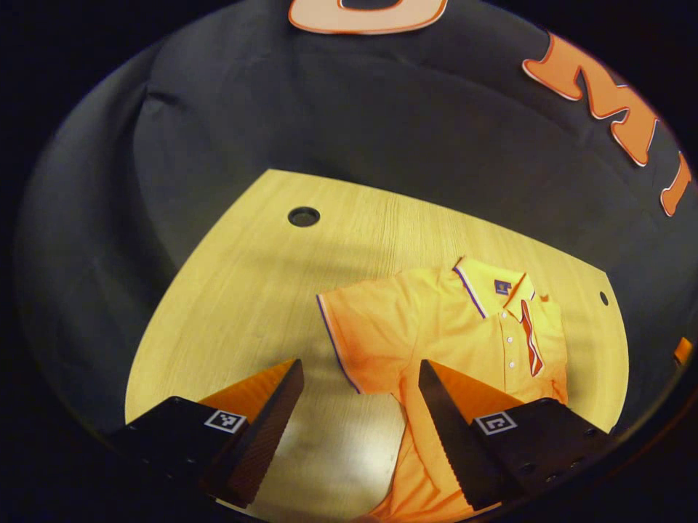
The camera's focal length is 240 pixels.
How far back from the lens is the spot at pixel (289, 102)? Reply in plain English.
I'd say 30.9 cm.
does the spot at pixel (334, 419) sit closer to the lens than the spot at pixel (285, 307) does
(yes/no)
yes
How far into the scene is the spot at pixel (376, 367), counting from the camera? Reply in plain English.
Maybe 24.0 cm.
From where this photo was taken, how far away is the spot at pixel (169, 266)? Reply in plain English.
The depth is 49.6 cm.
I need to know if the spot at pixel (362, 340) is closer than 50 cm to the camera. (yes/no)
yes
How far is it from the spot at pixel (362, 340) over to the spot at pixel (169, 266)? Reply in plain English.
It comes to 56.8 cm.
